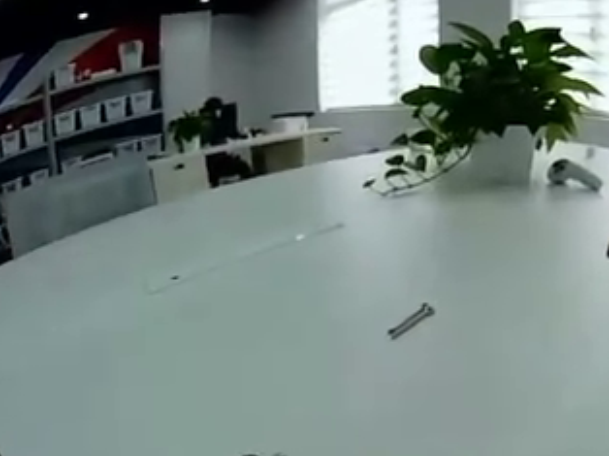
(1) Can you see whether the loose cotter pin at (410, 323) or the point at (148, 49) is farther from the camera? Format: JSON
Solution: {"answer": "point at (148, 49)"}
(2) Say the depth of the point at (260, 33). I need it in centimeters. Roughly is fine. Format: JSON
Solution: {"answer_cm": 525}
(3) I need to know: is the point at (179, 140) over 140 centimetres from the camera? Format: JSON
Solution: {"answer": true}
(4) Between the loose cotter pin at (410, 323) and the point at (148, 49), how far is it in centimeters? Roughly is fine. Format: JSON
Solution: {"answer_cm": 553}
